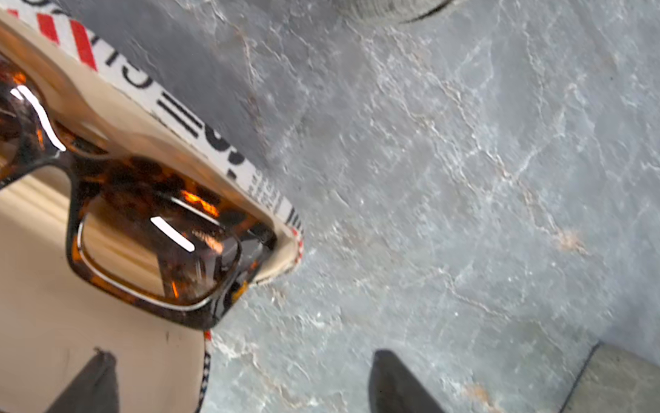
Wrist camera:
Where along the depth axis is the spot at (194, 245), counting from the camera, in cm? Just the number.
13.0
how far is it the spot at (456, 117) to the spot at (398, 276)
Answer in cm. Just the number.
7.9
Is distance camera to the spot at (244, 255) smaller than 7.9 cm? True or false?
false
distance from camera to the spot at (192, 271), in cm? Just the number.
13.5
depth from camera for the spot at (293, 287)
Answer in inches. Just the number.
7.6
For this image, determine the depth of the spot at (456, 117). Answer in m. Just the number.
0.218
